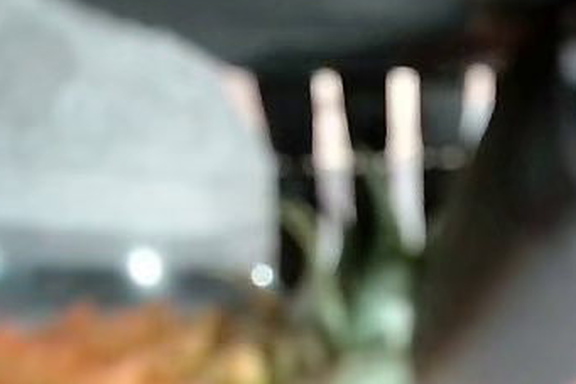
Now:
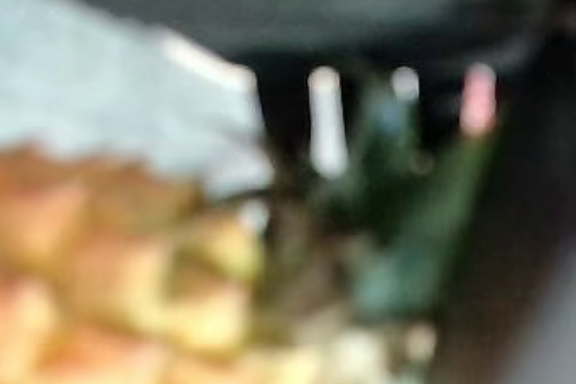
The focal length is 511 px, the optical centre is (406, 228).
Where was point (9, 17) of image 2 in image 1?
[130, 106]
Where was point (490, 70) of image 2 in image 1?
on the gripper
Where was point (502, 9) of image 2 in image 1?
on the gripper
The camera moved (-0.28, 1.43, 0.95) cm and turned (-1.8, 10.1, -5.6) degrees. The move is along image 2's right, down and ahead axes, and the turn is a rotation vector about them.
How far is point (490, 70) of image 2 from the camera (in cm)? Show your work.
In image 1: it moves with the camera, so can't triangulate
Depth by eye ≈ 8.0 cm
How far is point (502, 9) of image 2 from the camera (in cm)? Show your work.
In image 1: it moves with the camera, so can't triangulate
Depth by eye ≈ 6.4 cm
